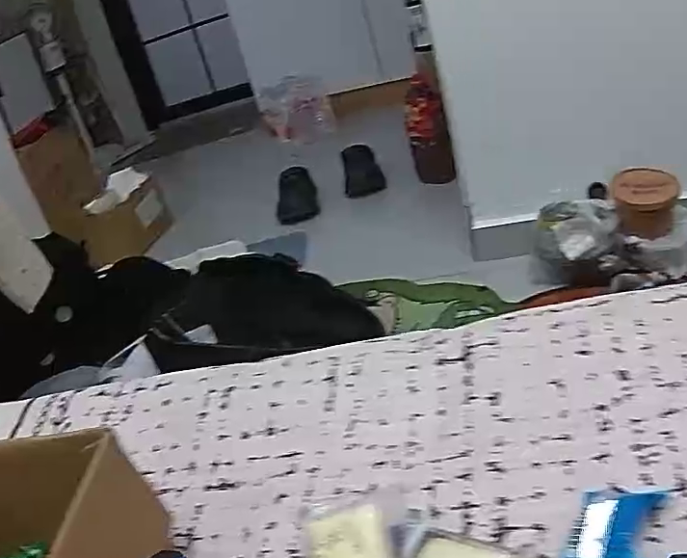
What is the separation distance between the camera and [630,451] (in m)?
0.372

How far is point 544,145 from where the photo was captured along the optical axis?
138.9 cm

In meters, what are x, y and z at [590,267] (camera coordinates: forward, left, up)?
(1.301, -0.460, 0.029)

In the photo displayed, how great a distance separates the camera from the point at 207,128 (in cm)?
306.4

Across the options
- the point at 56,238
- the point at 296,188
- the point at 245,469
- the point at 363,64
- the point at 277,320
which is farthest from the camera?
the point at 363,64

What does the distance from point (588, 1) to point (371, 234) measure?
0.778m

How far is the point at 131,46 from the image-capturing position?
3.162m

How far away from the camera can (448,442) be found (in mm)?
433

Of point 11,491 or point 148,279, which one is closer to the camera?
point 11,491

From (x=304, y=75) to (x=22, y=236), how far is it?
1556mm

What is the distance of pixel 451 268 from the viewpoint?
60.15 inches

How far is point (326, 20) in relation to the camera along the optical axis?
250.1 centimetres

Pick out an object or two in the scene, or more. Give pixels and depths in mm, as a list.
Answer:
- blue packet (605, 531): 305 mm

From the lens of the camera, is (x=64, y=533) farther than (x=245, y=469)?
No

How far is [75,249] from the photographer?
157.1 centimetres

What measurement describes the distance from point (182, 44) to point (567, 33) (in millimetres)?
2297

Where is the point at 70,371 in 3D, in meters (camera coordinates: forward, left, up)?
(1.440, 0.579, -0.179)

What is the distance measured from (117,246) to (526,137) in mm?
1178
